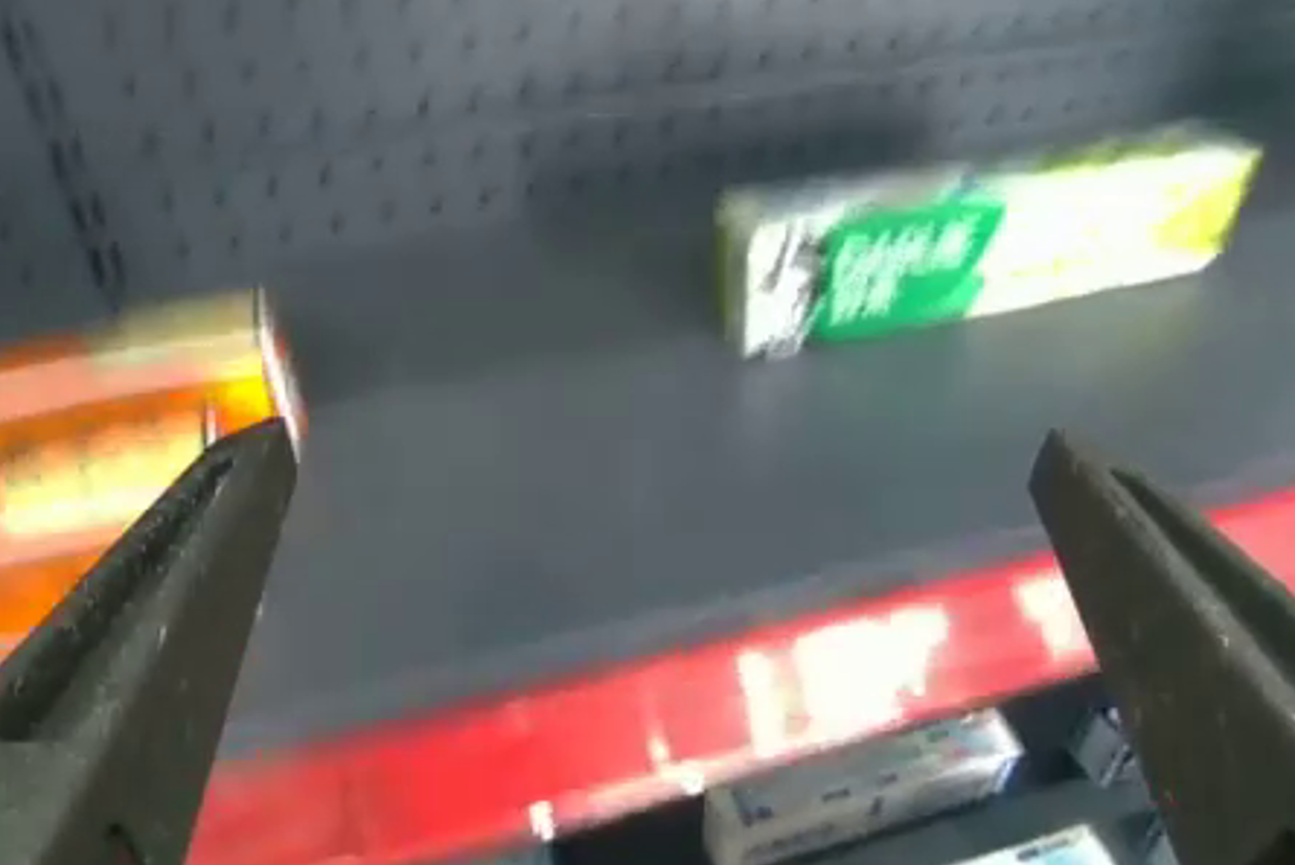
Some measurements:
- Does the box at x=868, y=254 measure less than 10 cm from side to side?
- yep
